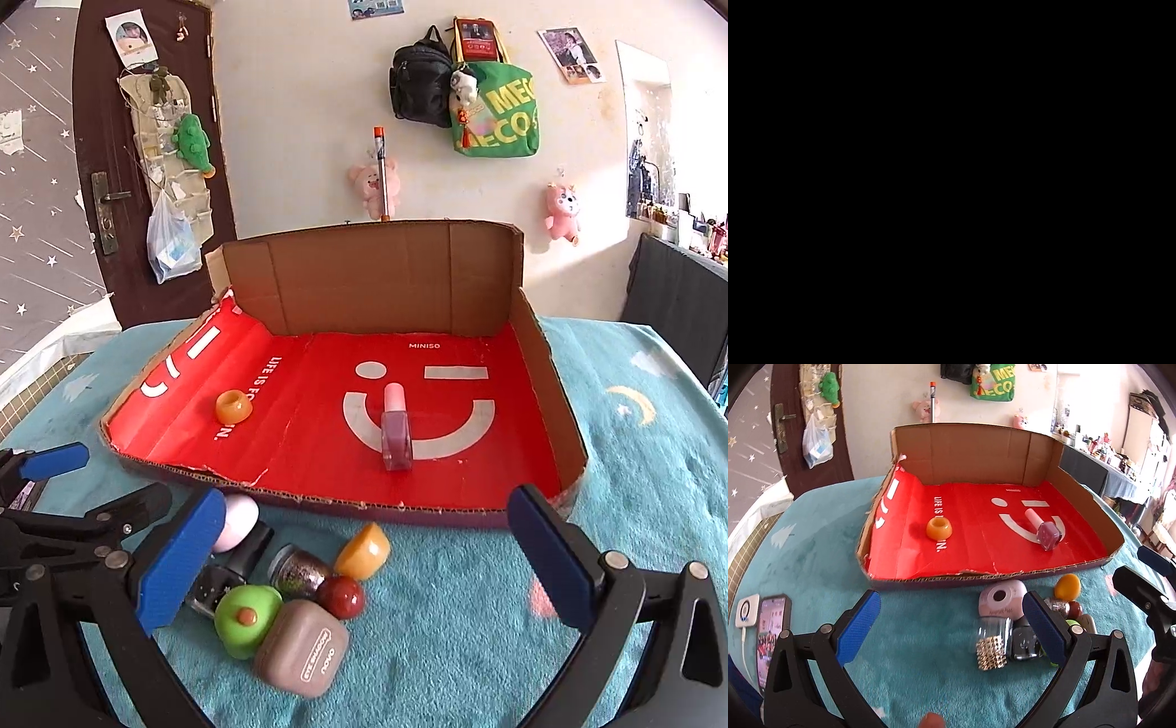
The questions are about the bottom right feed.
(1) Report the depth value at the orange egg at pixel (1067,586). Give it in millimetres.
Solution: approximately 171 mm
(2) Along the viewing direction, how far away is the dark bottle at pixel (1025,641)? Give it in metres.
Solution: approximately 0.133 m
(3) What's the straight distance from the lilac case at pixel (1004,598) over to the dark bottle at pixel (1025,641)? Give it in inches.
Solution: approximately 1.9 in
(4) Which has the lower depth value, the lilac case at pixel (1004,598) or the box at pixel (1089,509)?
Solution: the lilac case
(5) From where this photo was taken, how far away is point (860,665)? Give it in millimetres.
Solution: approximately 123 mm
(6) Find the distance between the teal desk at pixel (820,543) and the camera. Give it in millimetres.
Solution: approximately 237 mm
